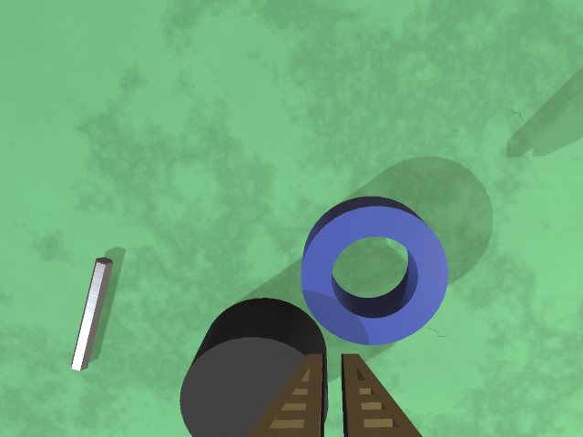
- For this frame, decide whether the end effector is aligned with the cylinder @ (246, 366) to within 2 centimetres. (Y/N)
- N
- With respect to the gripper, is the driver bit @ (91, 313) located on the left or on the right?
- Left
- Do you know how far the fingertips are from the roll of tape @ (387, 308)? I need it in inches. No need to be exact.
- 2 inches
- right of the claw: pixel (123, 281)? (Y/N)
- N
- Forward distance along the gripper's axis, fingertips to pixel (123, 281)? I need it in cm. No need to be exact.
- 6 centimetres
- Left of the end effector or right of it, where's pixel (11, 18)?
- Left
